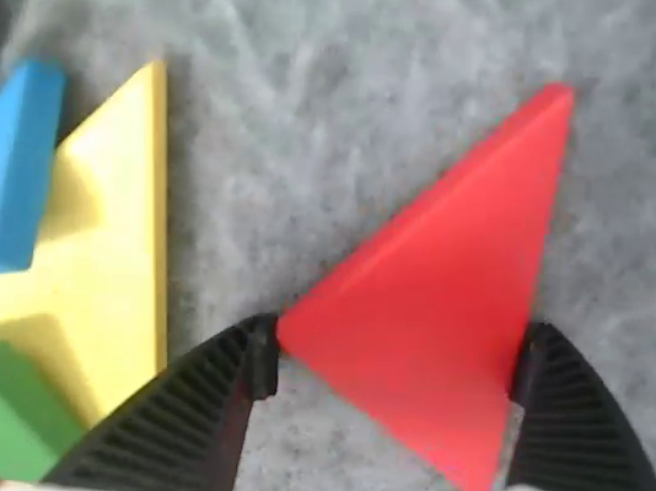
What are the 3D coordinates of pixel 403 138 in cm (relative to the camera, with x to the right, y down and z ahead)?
(1.3, -1.9, 9.9)

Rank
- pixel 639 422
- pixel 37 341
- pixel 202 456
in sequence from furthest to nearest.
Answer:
1. pixel 639 422
2. pixel 37 341
3. pixel 202 456

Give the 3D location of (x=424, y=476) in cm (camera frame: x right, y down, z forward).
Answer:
(2.3, 5.5, 13.6)

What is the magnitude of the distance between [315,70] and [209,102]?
1.9cm

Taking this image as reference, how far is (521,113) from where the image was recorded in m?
0.10

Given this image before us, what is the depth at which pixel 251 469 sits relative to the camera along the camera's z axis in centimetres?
13.4

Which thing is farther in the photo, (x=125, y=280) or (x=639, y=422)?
(x=639, y=422)

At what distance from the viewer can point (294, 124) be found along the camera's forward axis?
9.7cm

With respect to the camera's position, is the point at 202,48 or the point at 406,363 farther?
the point at 406,363

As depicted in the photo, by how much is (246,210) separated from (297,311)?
0.02 m

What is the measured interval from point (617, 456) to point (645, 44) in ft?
0.22

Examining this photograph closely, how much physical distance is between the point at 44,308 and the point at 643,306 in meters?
0.12

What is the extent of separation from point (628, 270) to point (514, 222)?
0.03m

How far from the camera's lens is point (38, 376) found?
107 mm

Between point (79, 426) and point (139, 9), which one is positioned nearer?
point (139, 9)

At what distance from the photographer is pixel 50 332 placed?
4.16 inches

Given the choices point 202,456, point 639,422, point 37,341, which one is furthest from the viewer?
point 639,422

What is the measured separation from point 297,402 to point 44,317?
5.6cm

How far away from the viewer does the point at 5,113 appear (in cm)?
8.4

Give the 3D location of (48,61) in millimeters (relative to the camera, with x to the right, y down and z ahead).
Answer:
(-46, -30, 90)

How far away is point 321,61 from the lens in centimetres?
9.3

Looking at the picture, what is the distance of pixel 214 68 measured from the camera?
0.09m

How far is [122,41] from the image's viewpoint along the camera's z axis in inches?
3.55
